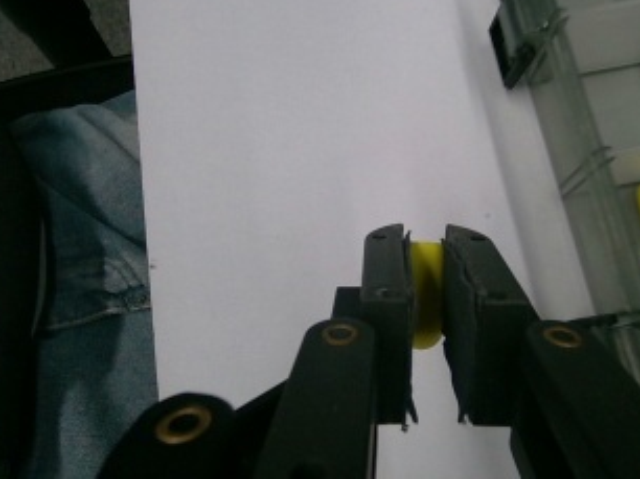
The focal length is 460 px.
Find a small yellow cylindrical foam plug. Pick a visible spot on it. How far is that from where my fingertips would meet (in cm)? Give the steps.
Where the fingertips would meet: at (413, 254), depth ≈ 11.2 cm
Small yellow cylindrical foam plug: at (427, 291), depth ≈ 8.8 cm
Ahead = object depth - fingertip depth = 8.8 - 11.2 = -2.4 cm
Right of the fingertips ≈ 0.1 cm
Down from the fingertips ≈ 0.6 cm
Total distance = √(ahead² + right² + down²) = √((-2.4)² + 0.1² + 0.6²) = 2.5 cm
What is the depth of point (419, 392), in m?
0.160
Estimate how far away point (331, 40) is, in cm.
19.4
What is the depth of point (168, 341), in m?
0.168
